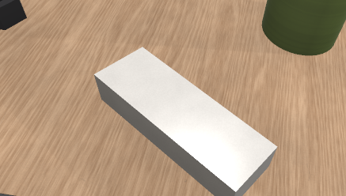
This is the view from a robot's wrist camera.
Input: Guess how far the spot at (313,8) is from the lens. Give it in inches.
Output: about 8.7 inches
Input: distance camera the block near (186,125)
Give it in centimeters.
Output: about 18.2 centimeters
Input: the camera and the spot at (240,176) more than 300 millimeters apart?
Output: no
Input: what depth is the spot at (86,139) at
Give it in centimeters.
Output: about 20.5 centimeters
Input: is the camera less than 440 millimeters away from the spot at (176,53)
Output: yes
